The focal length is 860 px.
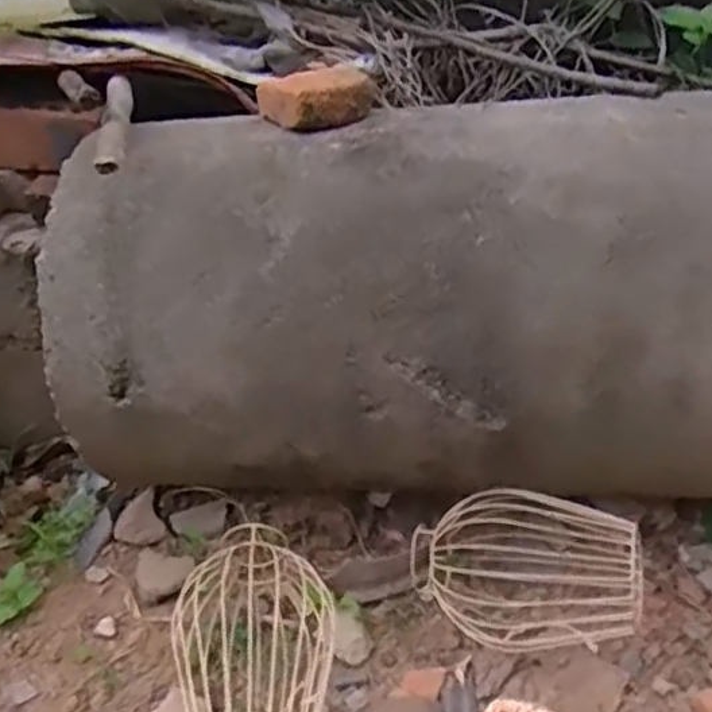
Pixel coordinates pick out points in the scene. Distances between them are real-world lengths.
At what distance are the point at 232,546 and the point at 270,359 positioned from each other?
0.810 ft

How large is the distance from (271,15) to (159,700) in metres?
1.03

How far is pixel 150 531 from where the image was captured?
119.1 cm

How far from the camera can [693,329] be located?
86.7 cm

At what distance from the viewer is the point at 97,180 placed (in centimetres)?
97.0

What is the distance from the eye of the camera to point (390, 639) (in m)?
1.04

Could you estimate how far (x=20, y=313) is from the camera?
125.0 cm

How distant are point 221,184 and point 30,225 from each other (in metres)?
0.40

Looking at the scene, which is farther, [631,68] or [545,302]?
[631,68]

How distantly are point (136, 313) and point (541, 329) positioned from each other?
1.452 feet

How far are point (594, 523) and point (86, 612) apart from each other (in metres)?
0.65

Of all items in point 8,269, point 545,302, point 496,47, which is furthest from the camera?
point 496,47

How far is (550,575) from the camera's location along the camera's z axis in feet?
3.35

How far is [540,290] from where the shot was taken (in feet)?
2.90

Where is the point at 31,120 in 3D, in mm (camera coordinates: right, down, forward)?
(-447, -324, 1170)

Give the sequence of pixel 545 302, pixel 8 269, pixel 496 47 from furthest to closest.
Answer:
pixel 496 47
pixel 8 269
pixel 545 302

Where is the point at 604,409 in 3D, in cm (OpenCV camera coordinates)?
(26.2, 5.6, 90.6)

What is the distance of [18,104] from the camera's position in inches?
44.95

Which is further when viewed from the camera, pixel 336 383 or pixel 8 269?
pixel 8 269

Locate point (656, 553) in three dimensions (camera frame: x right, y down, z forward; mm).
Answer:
(390, 257, 1122)

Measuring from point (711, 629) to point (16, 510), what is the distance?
3.093 ft

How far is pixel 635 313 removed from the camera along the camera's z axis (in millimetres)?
869

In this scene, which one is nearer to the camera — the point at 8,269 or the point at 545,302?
the point at 545,302
